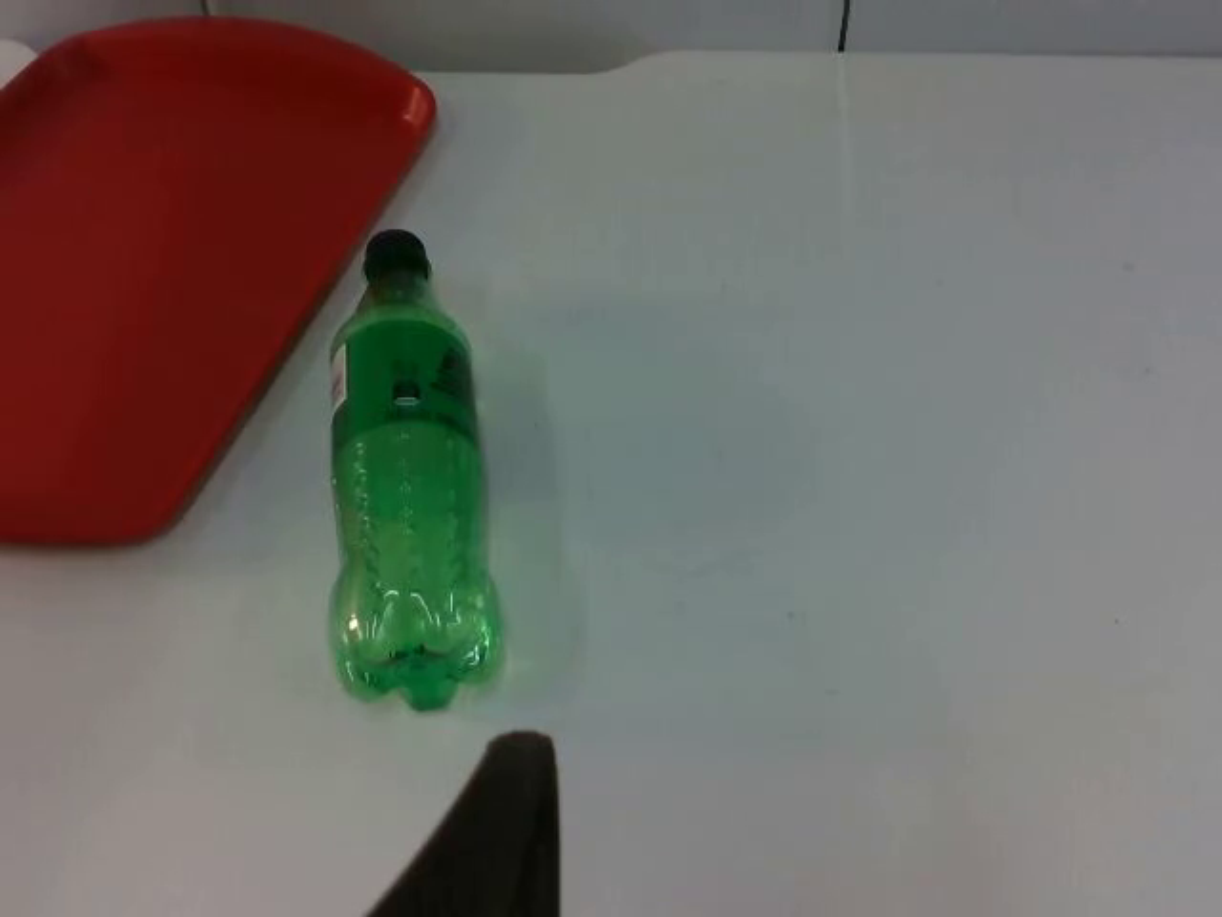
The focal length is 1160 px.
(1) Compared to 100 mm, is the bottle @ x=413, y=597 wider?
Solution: No
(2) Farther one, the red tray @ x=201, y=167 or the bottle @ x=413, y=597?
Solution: red tray
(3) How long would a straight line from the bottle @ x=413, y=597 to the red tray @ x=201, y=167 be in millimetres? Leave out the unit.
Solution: 358
